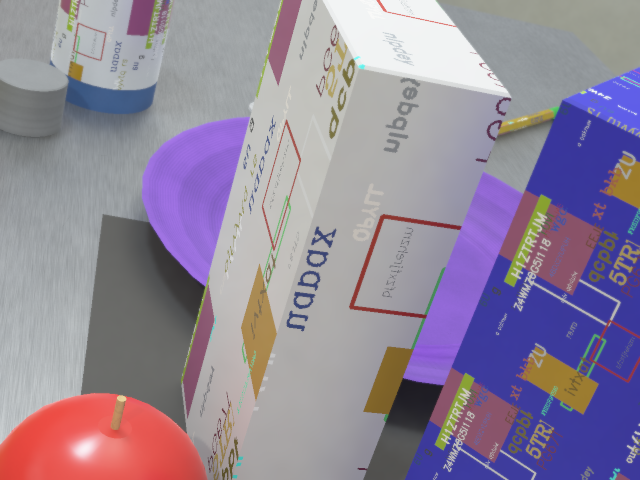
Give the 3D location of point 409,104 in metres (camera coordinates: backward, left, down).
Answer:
(-0.260, -0.022, -0.033)

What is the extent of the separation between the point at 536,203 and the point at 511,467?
7.0 centimetres

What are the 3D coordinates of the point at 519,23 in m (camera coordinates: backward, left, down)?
(-1.011, -0.189, -0.205)

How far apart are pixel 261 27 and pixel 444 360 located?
413mm

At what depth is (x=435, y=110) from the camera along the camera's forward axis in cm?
26.2

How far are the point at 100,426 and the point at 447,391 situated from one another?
0.311ft

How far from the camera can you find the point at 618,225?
23.7cm

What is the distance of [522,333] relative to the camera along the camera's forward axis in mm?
258

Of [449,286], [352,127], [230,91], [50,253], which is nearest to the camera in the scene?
[352,127]

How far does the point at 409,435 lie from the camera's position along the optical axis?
1.390ft

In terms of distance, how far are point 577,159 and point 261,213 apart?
11.5cm

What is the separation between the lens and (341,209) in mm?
272

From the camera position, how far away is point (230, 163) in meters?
0.559

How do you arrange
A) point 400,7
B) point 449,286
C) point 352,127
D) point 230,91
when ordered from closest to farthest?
1. point 352,127
2. point 400,7
3. point 449,286
4. point 230,91

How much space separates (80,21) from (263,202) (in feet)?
0.974

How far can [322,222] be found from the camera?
273 millimetres

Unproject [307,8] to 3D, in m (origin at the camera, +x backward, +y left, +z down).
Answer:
(-0.306, 0.004, -0.066)

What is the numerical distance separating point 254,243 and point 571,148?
0.393 feet

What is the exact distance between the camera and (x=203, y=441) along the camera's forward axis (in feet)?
1.179

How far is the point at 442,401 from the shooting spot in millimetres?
277

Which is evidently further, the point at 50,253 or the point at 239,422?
the point at 50,253

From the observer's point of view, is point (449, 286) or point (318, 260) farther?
point (449, 286)

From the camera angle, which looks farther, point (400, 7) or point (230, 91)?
point (230, 91)
